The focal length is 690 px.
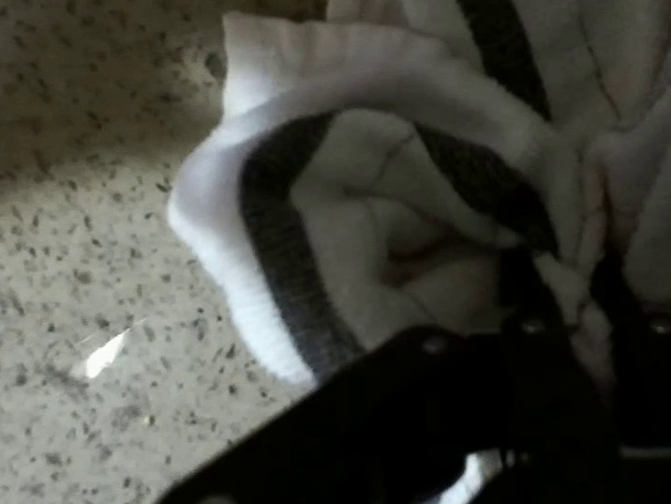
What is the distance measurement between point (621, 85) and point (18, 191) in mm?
173

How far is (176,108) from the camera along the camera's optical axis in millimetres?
195

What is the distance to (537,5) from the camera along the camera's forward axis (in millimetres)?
144

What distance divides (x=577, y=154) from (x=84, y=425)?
0.177 metres

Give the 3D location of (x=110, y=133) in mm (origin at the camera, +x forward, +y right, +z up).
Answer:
(203, -63, 34)

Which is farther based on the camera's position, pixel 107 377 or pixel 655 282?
pixel 107 377

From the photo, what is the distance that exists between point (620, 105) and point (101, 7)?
139 mm

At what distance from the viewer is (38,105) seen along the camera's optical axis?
8.17 inches

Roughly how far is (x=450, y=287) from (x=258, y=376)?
85 mm

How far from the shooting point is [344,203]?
148mm

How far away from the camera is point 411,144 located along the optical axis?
148 millimetres

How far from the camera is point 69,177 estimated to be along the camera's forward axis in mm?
212

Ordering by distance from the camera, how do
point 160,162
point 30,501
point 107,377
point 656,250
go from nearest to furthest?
point 656,250 < point 160,162 < point 107,377 < point 30,501

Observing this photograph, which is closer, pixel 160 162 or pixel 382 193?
pixel 382 193

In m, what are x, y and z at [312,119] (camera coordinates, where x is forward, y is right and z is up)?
(0.149, -0.005, 0.028)

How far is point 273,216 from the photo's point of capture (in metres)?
0.145

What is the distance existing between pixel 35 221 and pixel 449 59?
137 mm

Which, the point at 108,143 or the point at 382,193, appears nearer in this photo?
the point at 382,193

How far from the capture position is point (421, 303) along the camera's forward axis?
0.146m

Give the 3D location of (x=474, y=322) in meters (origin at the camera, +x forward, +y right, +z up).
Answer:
(0.148, 0.030, -0.015)

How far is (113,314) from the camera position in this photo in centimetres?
22.1

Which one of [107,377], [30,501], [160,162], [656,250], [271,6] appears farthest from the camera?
[30,501]

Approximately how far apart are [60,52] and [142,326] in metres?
0.082
